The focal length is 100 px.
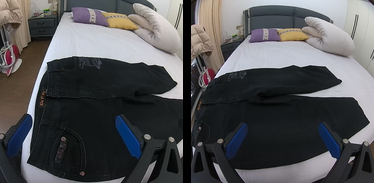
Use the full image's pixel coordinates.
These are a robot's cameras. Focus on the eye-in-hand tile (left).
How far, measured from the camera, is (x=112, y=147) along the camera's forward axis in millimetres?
222

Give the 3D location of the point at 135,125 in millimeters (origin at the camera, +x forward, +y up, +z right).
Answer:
(273, -101, 135)

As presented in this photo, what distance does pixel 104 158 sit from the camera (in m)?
0.199

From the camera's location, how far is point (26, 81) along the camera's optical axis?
3.556 ft

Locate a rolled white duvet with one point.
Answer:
(157, 29)

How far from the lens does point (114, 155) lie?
209 mm

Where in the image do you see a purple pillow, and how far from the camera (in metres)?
(88, 16), 0.947 metres

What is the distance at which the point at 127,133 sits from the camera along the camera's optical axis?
8.6cm

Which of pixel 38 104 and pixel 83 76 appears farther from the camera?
pixel 83 76

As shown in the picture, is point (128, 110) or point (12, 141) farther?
point (128, 110)

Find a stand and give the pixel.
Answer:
(2,35)

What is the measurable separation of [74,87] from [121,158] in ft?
0.820

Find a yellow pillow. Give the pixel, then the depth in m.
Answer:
(119, 22), 1.054 m

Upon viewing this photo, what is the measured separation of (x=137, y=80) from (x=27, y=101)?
105.0cm

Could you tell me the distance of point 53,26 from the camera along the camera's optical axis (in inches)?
55.13

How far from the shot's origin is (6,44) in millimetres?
882

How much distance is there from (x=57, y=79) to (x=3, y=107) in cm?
103.2

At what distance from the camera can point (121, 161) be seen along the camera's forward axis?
0.200m

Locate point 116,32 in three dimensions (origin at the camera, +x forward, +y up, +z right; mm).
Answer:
(929, 621, 291)

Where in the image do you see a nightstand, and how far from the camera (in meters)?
(42, 24), 1.328 meters

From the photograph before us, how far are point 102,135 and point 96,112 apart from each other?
0.219 ft

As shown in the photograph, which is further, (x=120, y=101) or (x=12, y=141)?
(x=120, y=101)
